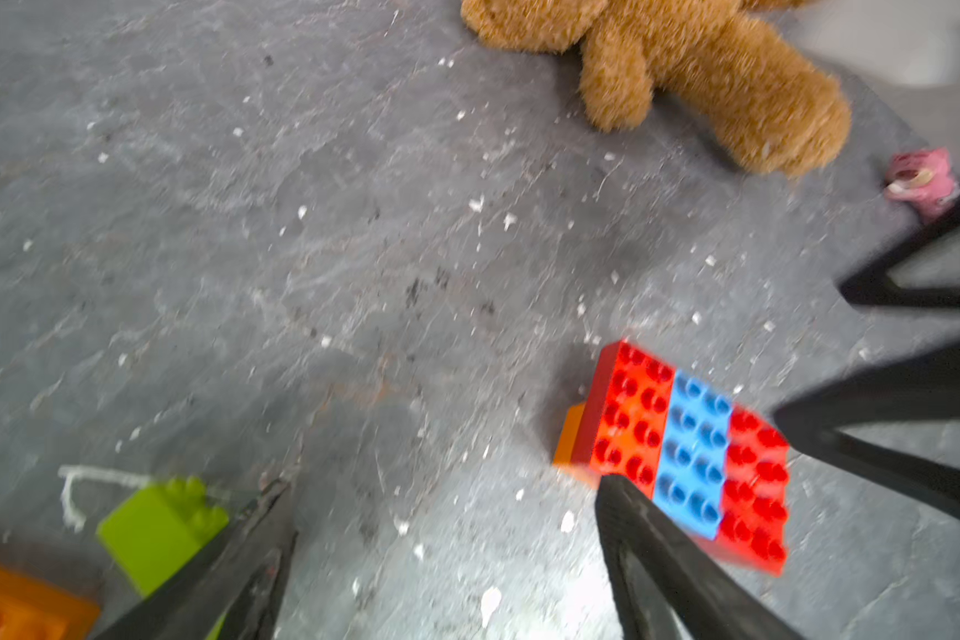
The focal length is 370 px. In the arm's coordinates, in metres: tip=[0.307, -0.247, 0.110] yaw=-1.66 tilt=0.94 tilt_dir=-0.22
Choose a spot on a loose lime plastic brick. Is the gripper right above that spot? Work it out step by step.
Loose lime plastic brick: pixel (162, 528)
Spot straight below the gripper: (414, 496)
Gap right in the picture: about -0.095 m
Gap up in the picture: about -0.009 m
Picture right, in the arm's axes = (cos(yaw), sin(yaw)) = (cos(-1.66), sin(-1.66)) = (-0.089, -0.996)
Picture up, in the arm's axes = (-sin(yaw), cos(yaw)) = (0.996, -0.089)
Move = gap right * picture right + gap up * picture up = -0.095 * (-0.089, -0.996) + (-0.009) * (0.996, -0.089) = (-0.001, 0.095) m
Target = tip + move = (0.307, -0.247) + (-0.001, 0.095) = (0.306, -0.152) m
Length of the move = sqrt((-0.001)^2 + 0.095^2) = 0.095 m
Lined up (within 0.02 m)? 0.095 >= 0.02, so no
